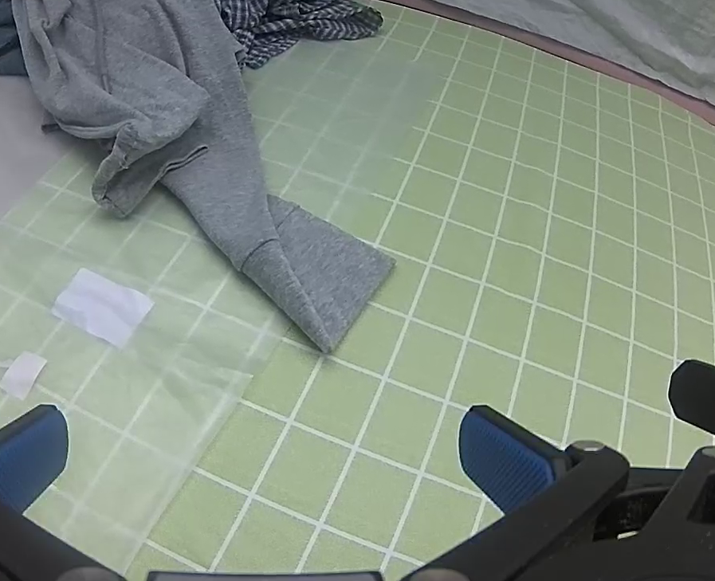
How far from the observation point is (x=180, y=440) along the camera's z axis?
0.305 m

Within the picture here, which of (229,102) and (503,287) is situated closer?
(503,287)

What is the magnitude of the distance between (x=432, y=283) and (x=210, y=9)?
0.961 feet

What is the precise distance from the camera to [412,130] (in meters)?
0.488

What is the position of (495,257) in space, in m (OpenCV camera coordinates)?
(0.097, -0.022, 0.410)

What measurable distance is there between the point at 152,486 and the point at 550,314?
0.269 m

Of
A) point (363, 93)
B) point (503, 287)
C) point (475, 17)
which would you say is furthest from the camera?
point (475, 17)

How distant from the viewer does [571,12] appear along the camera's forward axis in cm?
58.1

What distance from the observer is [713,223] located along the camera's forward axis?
1.554ft

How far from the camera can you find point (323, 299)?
366 mm

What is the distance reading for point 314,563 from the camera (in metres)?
0.276

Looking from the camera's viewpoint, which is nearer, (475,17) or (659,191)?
(659,191)

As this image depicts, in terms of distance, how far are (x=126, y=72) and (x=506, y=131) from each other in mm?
326

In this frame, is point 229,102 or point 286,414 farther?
point 229,102

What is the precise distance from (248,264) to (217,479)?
132 millimetres

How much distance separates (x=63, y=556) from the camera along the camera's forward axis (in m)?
0.061

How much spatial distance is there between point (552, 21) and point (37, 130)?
54.1 cm

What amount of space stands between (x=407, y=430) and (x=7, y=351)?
0.244 m

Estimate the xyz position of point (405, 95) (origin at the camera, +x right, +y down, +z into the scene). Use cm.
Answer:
(4.7, -17.5, 51.8)

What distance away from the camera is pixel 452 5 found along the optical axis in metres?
0.613

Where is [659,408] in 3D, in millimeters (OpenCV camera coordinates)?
(201, 77, 351)

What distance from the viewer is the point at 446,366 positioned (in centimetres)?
35.5

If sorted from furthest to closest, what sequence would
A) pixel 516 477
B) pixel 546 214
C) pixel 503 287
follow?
pixel 546 214 → pixel 503 287 → pixel 516 477
